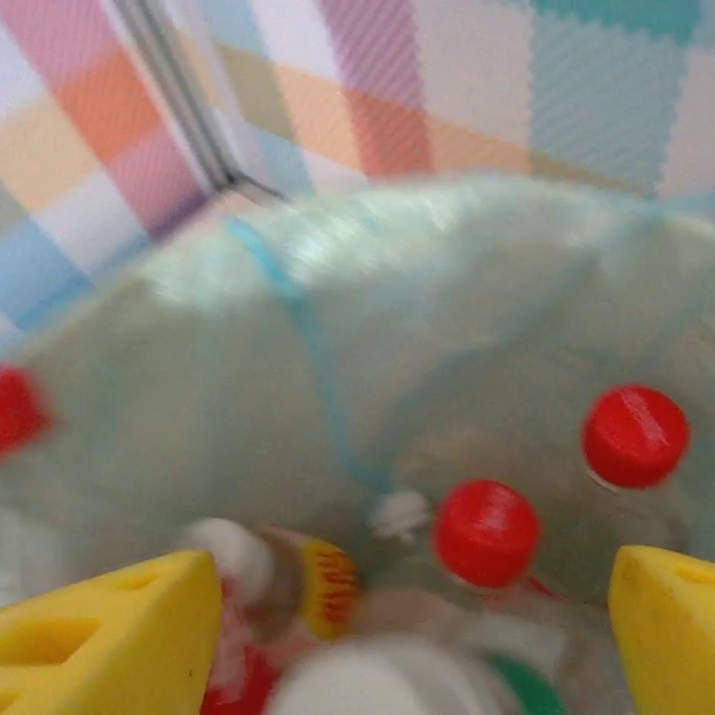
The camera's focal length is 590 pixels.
end effector approach distance the red cap at (489, 528) ... 63 mm
the red cap at (489, 528) left/right of gripper ... right
